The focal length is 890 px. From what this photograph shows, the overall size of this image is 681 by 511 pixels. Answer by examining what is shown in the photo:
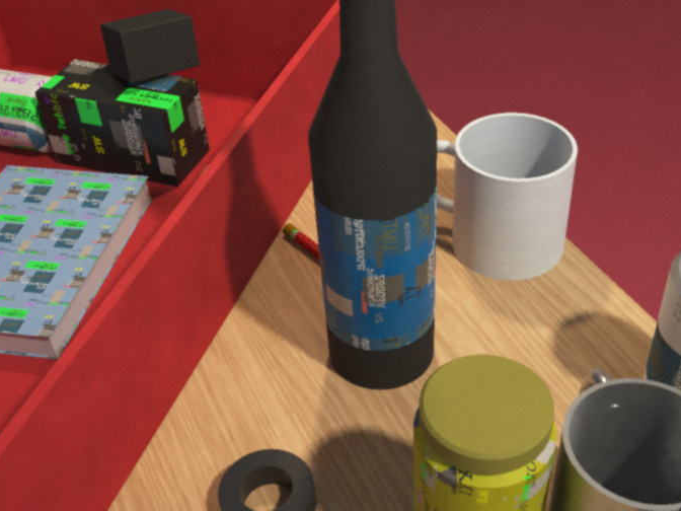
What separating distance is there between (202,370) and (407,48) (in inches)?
92.88

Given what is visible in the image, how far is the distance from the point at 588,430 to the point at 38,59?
0.746 m

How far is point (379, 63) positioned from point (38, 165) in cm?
47.5

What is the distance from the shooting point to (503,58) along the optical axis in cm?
277.5

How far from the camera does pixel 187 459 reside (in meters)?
0.583

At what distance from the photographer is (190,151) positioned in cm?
81.2

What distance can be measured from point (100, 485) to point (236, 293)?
0.633ft

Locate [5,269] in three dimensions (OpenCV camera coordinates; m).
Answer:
(-0.257, 0.010, 0.697)

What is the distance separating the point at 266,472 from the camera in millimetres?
556

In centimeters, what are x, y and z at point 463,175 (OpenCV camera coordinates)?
(9.1, -5.9, 65.8)

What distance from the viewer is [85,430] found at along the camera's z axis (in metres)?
0.516

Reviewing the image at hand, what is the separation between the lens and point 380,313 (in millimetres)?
568

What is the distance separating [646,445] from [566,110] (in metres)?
2.159

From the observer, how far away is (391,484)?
558 mm

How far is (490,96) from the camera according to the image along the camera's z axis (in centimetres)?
260.7

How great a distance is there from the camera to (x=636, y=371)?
2.016ft

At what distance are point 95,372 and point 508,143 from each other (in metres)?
0.372

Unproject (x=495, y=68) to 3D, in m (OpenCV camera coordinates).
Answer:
(0.476, -0.576, 2.730)
